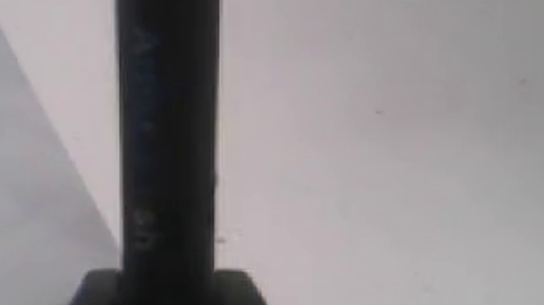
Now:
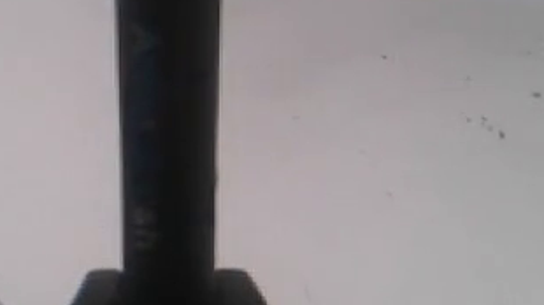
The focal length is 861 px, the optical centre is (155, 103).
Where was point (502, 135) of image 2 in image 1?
out of view
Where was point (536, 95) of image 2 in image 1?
out of view
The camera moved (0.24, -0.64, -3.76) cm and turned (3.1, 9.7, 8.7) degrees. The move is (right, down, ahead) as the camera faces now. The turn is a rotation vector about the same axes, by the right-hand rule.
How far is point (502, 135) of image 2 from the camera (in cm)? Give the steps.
Match in image 1: out of view, so can't triangulate
Estimated depth ~ 14.5 cm
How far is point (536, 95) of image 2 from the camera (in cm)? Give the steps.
Match in image 1: out of view, so can't triangulate
Estimated depth ~ 13.8 cm
